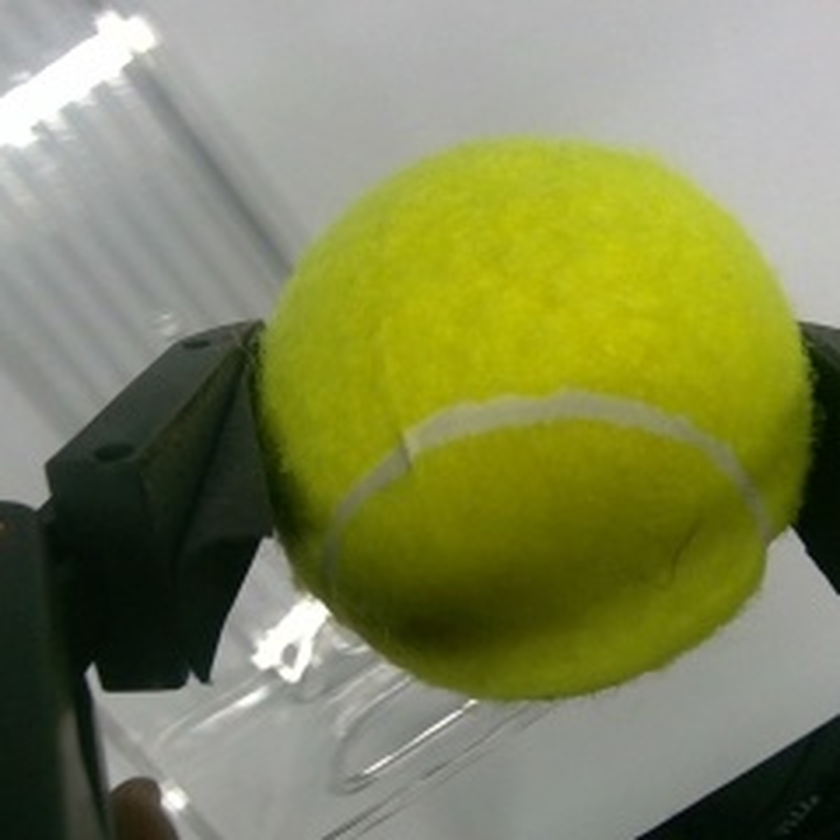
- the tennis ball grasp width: 0.061 meters
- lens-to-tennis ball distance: 0.069 meters
